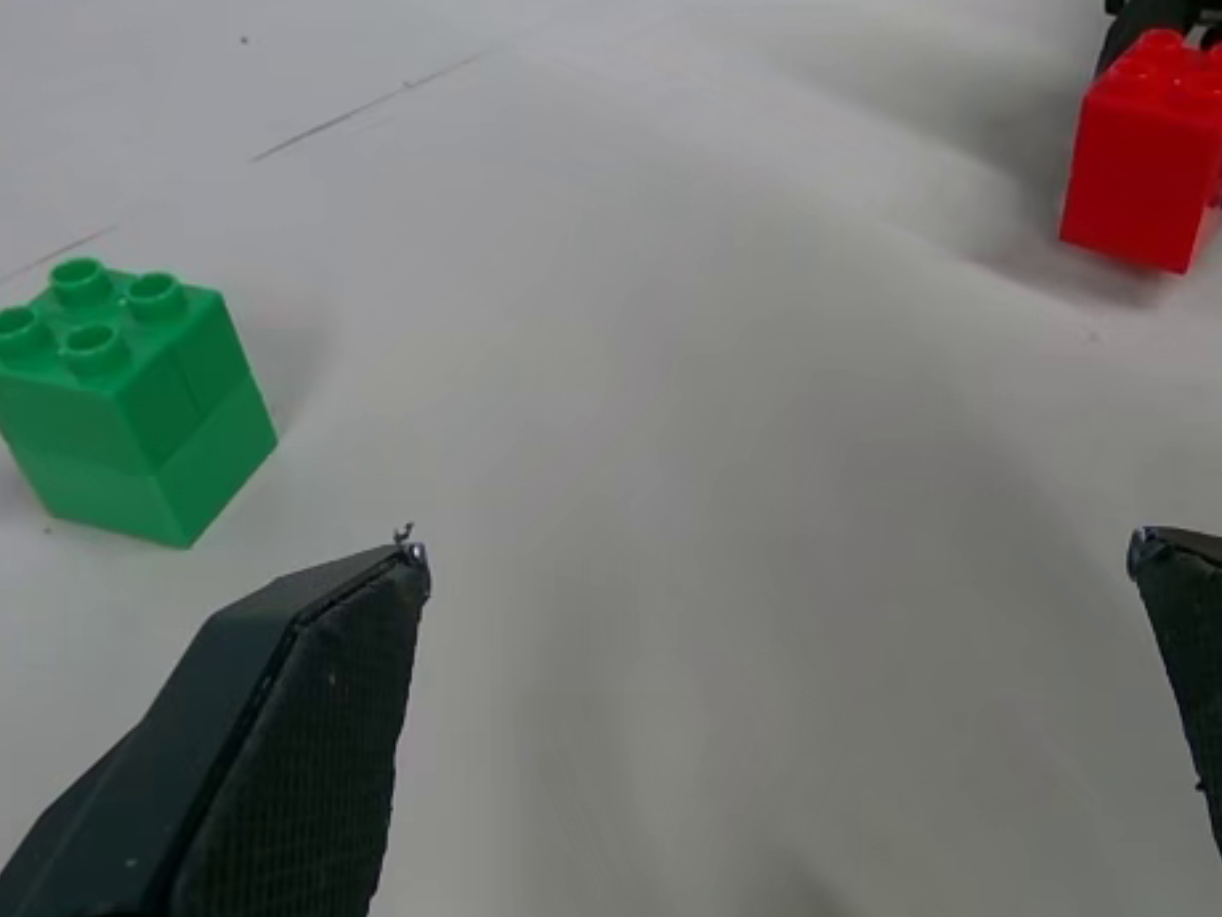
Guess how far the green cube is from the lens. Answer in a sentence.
It's roughly 7.4 inches from the lens.
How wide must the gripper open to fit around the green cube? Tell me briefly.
2.0 inches or so.
